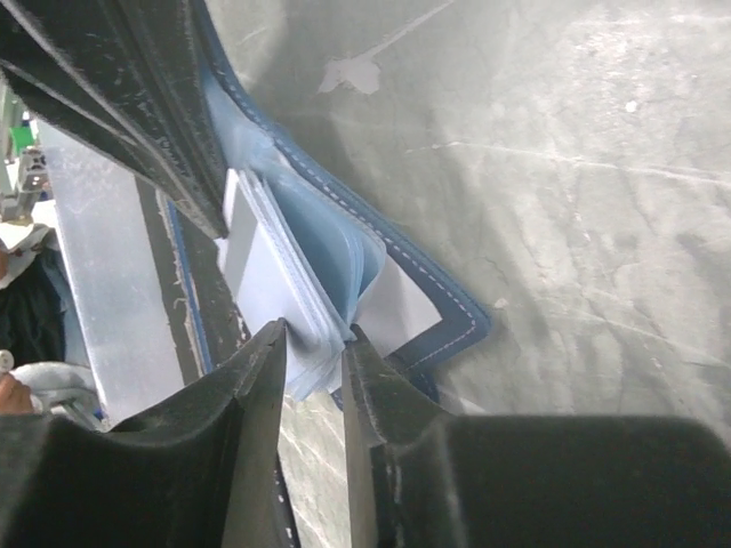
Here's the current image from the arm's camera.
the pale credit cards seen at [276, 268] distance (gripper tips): 2.4 centimeters
